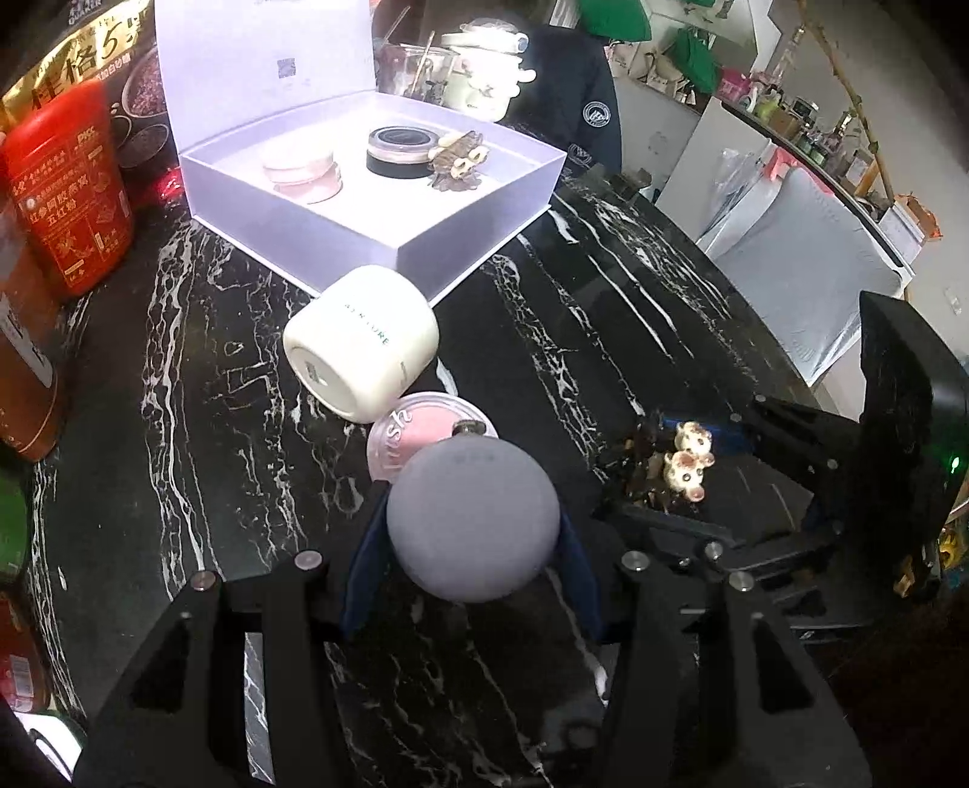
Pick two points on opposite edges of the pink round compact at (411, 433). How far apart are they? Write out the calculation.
True size ≈ 5.2 cm
Endpoints: (367, 452), (475, 406)
Size in the image = √((475 − 367)² + (452 − 406)²) = 117 px
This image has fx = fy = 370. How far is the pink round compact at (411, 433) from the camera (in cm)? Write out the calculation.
Depth = focal length × true size / size in the image = 370 × 5.2 / 117 = 16.4 cm
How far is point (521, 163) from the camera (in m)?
0.284
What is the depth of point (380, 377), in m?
0.126
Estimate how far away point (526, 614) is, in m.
0.129
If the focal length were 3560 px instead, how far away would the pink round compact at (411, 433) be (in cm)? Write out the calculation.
Depth = focal length × true size / size in the image = 3560 × 5.2 / 117 = 158.2 cm
